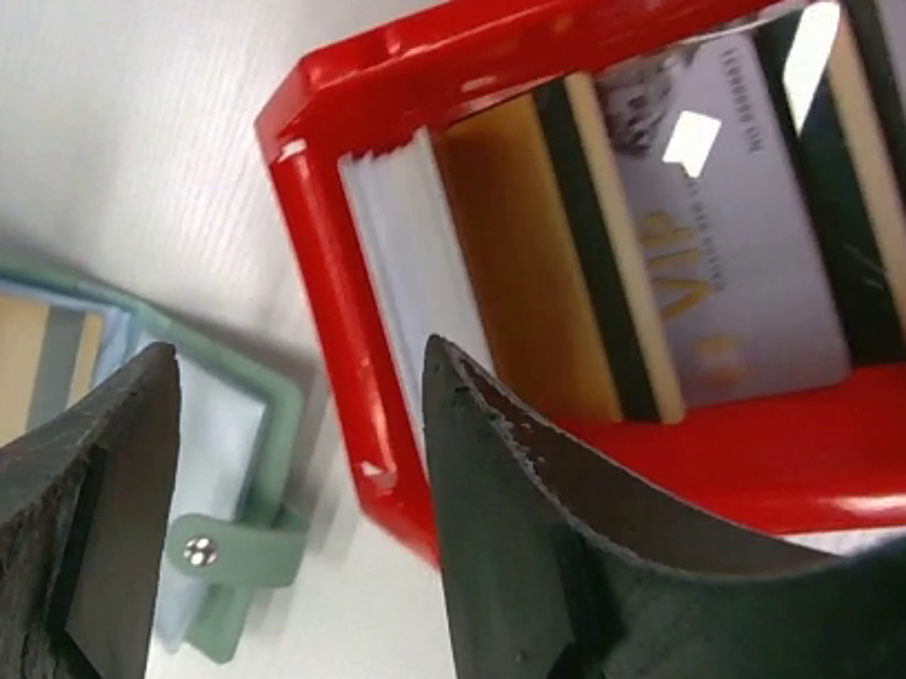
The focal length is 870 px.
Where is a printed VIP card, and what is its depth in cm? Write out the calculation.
Location: (740, 289)
Edge pixels: (670, 49), (772, 394)
Size in pixels = √((772 − 670)² + (394 − 49)²) = 360 px
Actual size ≈ 8.5 cm
Distance = focal length × actual size ÷ size in pixels = 870 × 8.5 ÷ 360 = 20.5 cm
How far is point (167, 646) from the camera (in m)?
0.310
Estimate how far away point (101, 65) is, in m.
0.309
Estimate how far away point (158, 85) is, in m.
0.301
